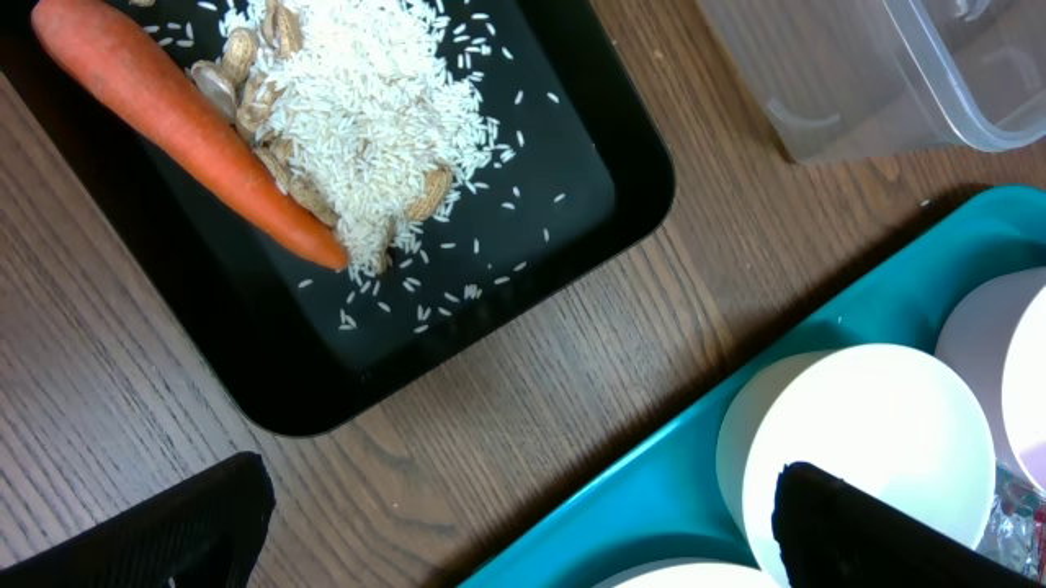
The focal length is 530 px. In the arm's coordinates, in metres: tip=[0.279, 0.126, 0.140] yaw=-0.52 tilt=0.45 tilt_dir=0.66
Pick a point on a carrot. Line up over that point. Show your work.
Carrot: pixel (100, 46)
Spot straight below the gripper: (463, 355)
Gap right in the picture ≈ -0.127 m
Gap up in the picture ≈ 0.114 m
Picture right, in the arm's axes = (cos(yaw), sin(yaw)) = (cos(-0.52), sin(-0.52)) = (0.868, -0.497)
Picture up, in the arm's axes = (-sin(yaw), cos(yaw)) = (0.497, 0.868)
Move = gap right · picture right + gap up · picture up = -0.127 · (0.868, -0.497) + 0.114 · (0.497, 0.868) = (-0.054, 0.162) m
Goal = tip + move = (0.279, 0.126) + (-0.054, 0.162) = (0.225, 0.288) m
Distance to move = √((-0.054)² + 0.162²) = 0.171 m
Lined up to begin with (within 0.02 m)? 0.171 ≥ 0.02, so no
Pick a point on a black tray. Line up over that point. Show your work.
Black tray: pixel (306, 373)
Spot straight below the gripper: (463, 355)
Gap right in the picture ≈ -0.068 m
Gap up in the picture ≈ -0.007 m
Picture right, in the arm's axes = (cos(yaw), sin(yaw)) = (cos(-0.52), sin(-0.52)) = (0.868, -0.497)
Picture up, in the arm's axes = (-sin(yaw), cos(yaw)) = (0.497, 0.868)
Move = gap right · picture right + gap up · picture up = -0.068 · (0.868, -0.497) + (-0.007) · (0.497, 0.868) = (-0.063, 0.028) m
Goal = tip + move = (0.279, 0.126) + (-0.063, 0.028) = (0.216, 0.154) m
Distance to move = √((-0.063)² + 0.028²) = 0.069 m
Lined up to begin with (within 0.02 m)? 0.069 ≥ 0.02, so no
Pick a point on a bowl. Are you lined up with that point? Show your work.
Bowl: pixel (867, 410)
Spot straight below the gripper: (463, 355)
Gap right in the picture ≈ 0.193 m
Gap up in the picture ≈ -0.028 m
Picture right, in the arm's axes = (cos(yaw), sin(yaw)) = (cos(-0.52), sin(-0.52)) = (0.868, -0.497)
Picture up, in the arm's axes = (-sin(yaw), cos(yaw)) = (0.497, 0.868)
Move = gap right · picture right + gap up · picture up = 0.193 · (0.868, -0.497) + (-0.028) · (0.497, 0.868) = (0.154, -0.120) m
Goal = tip + move = (0.279, 0.126) + (0.154, -0.120) = (0.433, 0.006) m
Distance to move = √(0.154² + (-0.120)²) = 0.195 m
Lined up (within 0.02 m)? 0.195 ≥ 0.02, so no
